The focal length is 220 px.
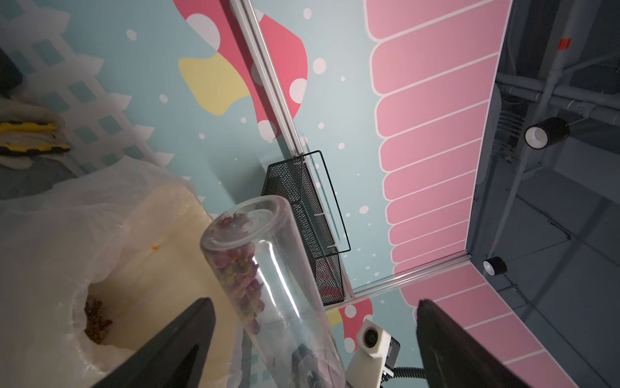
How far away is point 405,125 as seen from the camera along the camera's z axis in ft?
1.828

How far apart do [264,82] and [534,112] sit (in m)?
2.259

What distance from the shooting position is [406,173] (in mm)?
641

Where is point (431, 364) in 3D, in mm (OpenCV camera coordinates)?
(45, 63, 83)

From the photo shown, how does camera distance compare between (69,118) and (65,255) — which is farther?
(69,118)

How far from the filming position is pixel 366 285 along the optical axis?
0.915 m

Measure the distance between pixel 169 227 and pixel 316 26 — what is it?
403 millimetres

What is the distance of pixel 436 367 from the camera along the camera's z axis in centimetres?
8.1

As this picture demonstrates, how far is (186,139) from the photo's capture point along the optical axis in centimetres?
46.7

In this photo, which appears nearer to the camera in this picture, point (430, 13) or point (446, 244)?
point (430, 13)

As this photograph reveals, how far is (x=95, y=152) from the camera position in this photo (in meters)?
0.446

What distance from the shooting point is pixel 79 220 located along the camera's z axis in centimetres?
16.1

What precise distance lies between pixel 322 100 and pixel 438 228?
631 mm

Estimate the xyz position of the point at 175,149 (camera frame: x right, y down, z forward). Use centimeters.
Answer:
(-30.3, -8.0, 47.4)

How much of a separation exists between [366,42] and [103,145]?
1.872 feet

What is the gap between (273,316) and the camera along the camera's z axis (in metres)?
0.126

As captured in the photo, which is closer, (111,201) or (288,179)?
(111,201)
